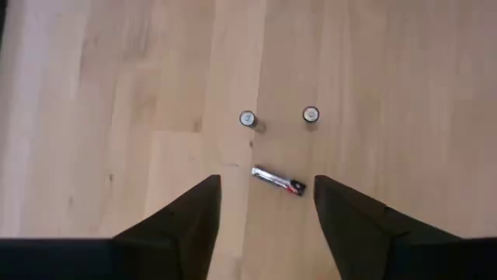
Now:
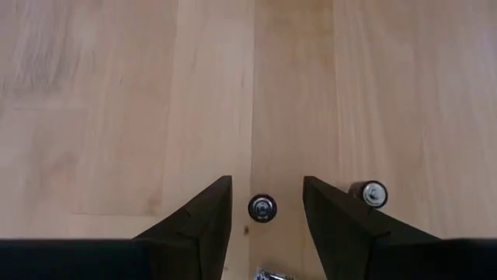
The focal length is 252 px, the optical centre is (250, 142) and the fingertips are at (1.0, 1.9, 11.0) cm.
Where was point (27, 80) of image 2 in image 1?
[129, 52]
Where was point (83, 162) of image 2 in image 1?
[159, 100]
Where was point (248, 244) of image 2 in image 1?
[251, 153]
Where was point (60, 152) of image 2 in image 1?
[147, 94]
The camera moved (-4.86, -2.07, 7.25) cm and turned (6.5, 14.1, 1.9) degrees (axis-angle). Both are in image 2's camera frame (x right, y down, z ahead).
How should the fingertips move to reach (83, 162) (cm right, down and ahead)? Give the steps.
Same point in image 1: (159, 100)
Lens distortion: small
Without the rotation = (159, 100) rotated by (-6.5, -14.1, -1.9) degrees = (81, 130)
Shift in y = 130 - 162 = -32 px
Pixels from centre = 130 - 142 = -12 px
Depth = (focal length × move down - pixels from centre × move ahead) / shift = (252 × (-2.07) - (-12) × 7.25) / (-32) = (-521.64 - (-87)) / (-32) = -434.64 / (-32) = 13.6 cm
Right of the camera = (x - centre x) × depth / focal length = (83 - 250) × 13.6 / 252 = -9.0 cm
Down from the camera = (y - centre y) × depth / focal length = (162 - 142) × 13.6 / 252 = 1.1 cm
Offset = (right, down, depth) - fingertips = (-9.0, 1.1, 13.6) - (1.0, 1.9, 11.0) = (-10.0, -0.8, 2.6) cm
Between the fingers? no
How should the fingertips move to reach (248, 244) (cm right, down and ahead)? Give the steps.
Same point in image 1: (251, 153)
Lens distortion: small
Without the rotation = (251, 153) rotated by (-6.5, -14.1, -1.9) degrees = (188, 184)
Shift in x = 188 - 248 = -60 px
Pixels from centre = 188 - 250 = -62 px
Depth = (focal length × move right - pixels from centre × move ahead) / shift = (252 × (-4.86) - (-62) × 7.25) / (-60) = (-1224.72 - (-449.5)) / (-60) = -775.22 / (-60) = 12.9 cm
Right of the camera = (x - centre x) × depth / focal length = (248 - 250) × 12.9 / 252 = -0.1 cm
Down from the camera = (y - centre y) × depth / focal length = (244 - 142) × 12.9 / 252 = 5.2 cm
Offset = (right, down, depth) - fingertips = (-0.1, 5.2, 12.9) - (1.0, 1.9, 11.0) = (-1.1, 3.3, 1.9) cm
Between the fingers? no
